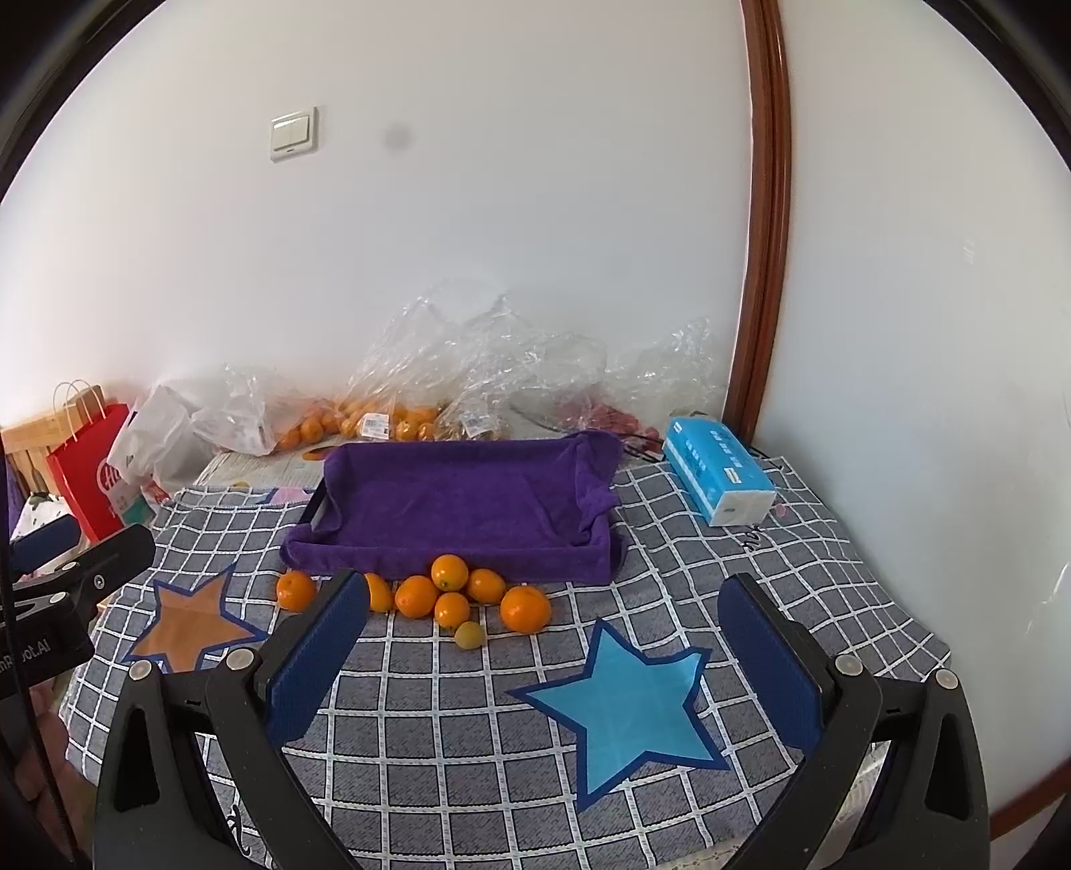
### Sharing only one half of the picture, left or right, which half would mostly leave out the blue tissue pack?
A) left
B) right
A

### Is the blue tissue pack closest to the left or right edge of the photo?
A) left
B) right
B

